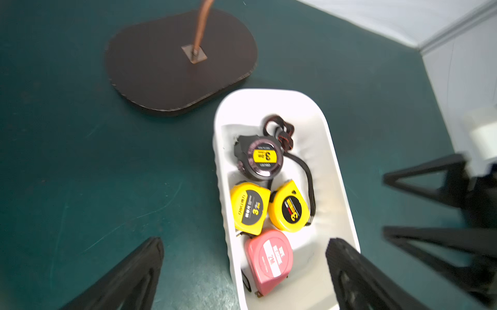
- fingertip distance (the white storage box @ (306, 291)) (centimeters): 20
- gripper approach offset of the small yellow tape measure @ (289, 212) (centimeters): 11
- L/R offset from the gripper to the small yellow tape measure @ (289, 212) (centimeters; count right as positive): 6
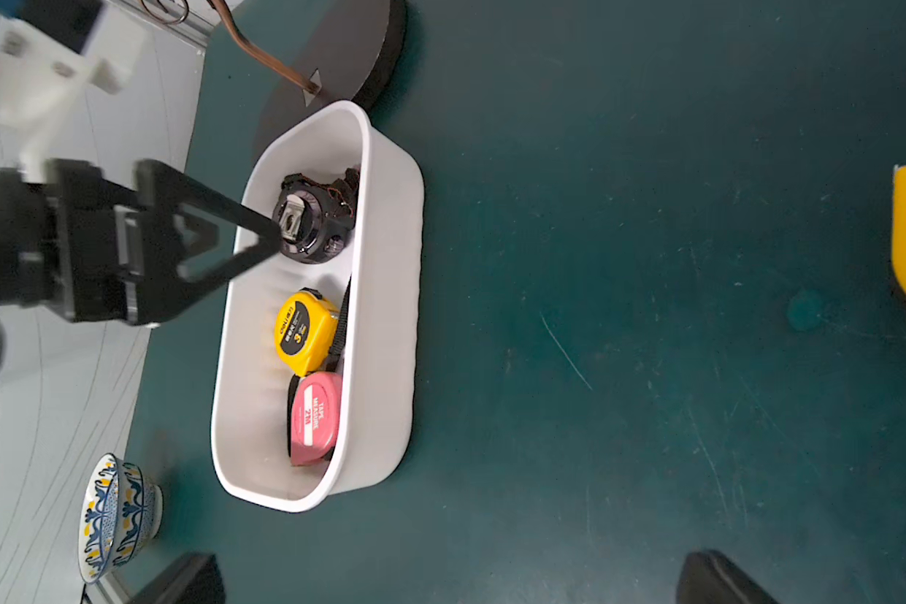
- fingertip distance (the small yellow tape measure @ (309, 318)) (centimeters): 30
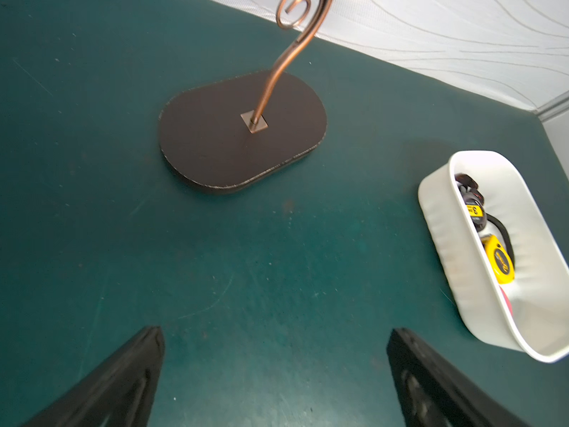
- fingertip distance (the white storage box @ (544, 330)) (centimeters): 42
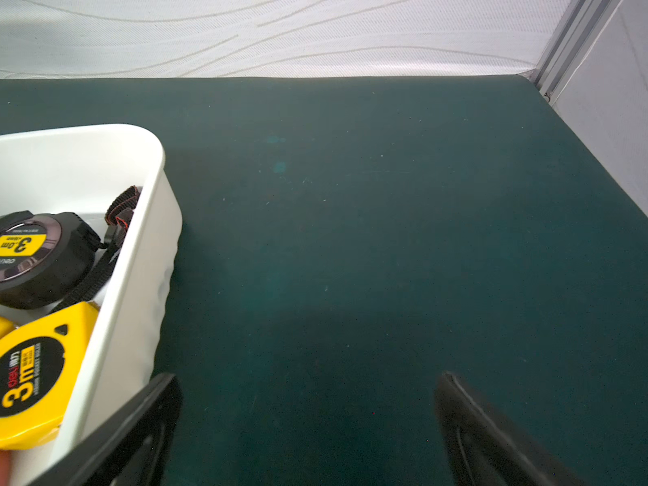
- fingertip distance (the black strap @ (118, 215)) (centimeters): 19
